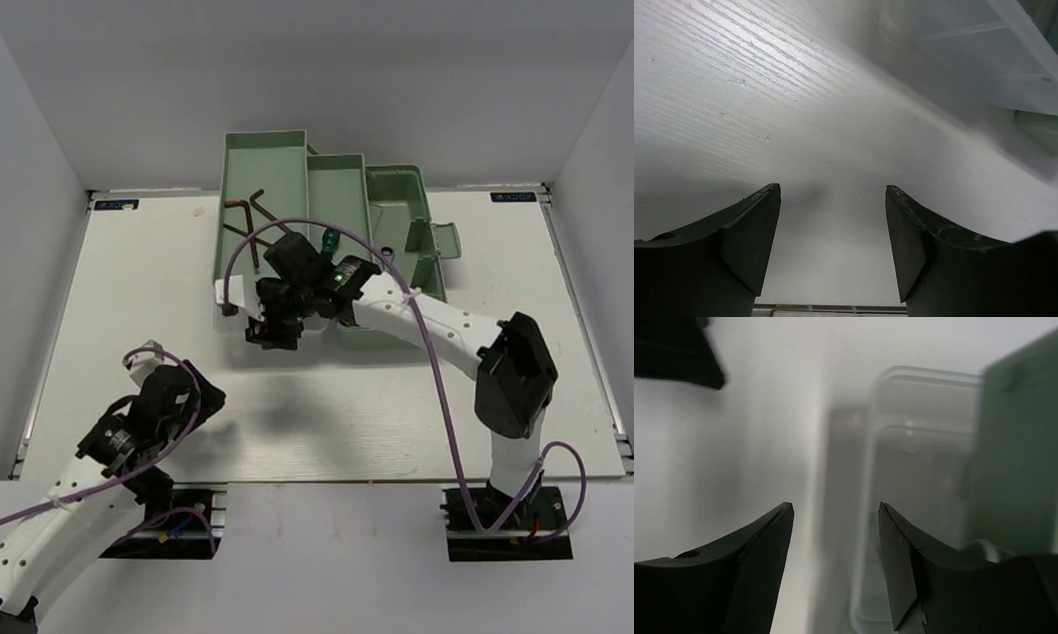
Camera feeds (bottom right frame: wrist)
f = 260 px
Am I to the right of the lid at column 919, row 482, meaning I should slide left?
no
how far do I still have to push forward to be even with the lid at column 919, row 482
Reply in plain English.
I'd say 4.6 inches.
